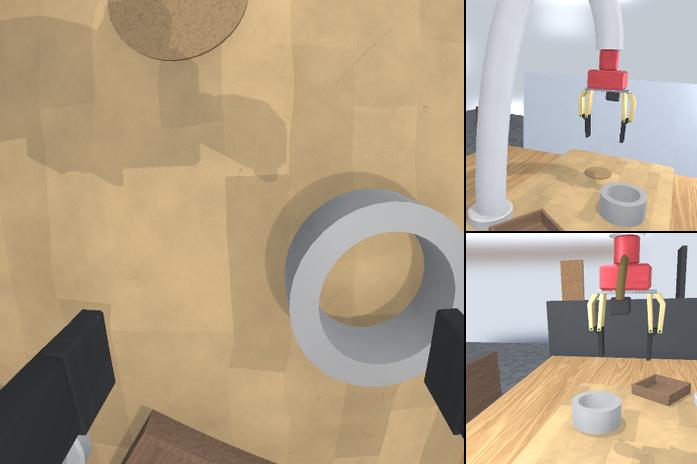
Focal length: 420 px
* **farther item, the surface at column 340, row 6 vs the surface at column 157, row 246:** The surface at column 157, row 246
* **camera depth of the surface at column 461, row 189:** 23 centimetres
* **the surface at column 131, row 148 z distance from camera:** 24 centimetres
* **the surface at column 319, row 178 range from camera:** 24 centimetres
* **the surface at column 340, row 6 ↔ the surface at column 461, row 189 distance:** 14 centimetres
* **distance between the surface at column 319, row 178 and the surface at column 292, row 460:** 22 centimetres
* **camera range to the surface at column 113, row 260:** 26 centimetres
